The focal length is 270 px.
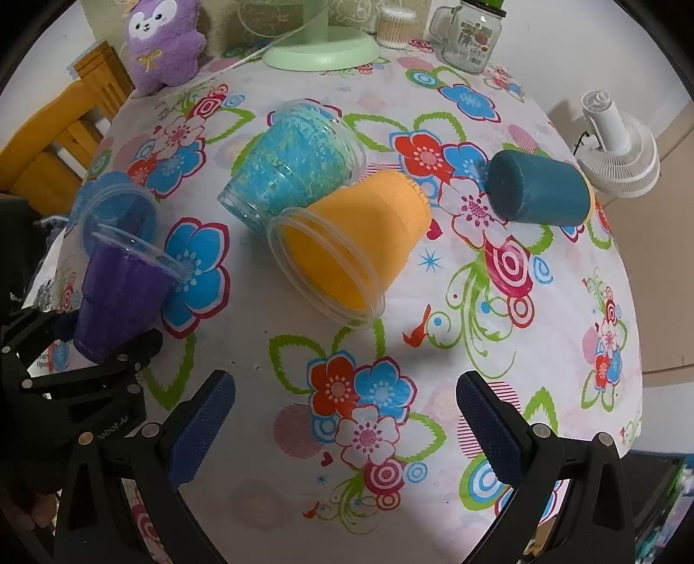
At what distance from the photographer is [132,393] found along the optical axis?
0.087 m

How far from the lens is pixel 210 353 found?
0.164m

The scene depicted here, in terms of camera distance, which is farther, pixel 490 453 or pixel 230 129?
pixel 230 129

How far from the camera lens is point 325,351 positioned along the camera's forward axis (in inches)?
6.62

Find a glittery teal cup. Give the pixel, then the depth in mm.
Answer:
(295, 169), 137 mm

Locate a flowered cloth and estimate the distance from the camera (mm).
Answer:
[433,347], 171 mm

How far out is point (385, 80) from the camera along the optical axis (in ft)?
0.812

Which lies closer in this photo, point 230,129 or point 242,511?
point 242,511

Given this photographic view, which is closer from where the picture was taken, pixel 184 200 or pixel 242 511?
pixel 242 511

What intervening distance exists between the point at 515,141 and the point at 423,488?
0.366 metres

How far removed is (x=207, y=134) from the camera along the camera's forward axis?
216mm

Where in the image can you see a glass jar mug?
[472,34]

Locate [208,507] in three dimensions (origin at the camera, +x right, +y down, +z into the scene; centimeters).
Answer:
(-10.2, 15.7, 13.3)

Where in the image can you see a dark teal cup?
(538, 191)

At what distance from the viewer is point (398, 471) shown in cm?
14.9

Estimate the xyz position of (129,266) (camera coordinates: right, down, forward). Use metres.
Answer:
(-0.121, -0.017, 0.114)

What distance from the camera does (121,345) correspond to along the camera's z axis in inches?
4.38

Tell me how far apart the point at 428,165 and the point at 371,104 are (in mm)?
102

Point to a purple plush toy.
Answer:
(165, 39)

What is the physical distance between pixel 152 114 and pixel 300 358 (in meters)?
0.380

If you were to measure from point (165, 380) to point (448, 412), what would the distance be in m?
0.202

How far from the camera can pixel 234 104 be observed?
0.753 feet

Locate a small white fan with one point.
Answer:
(615, 143)
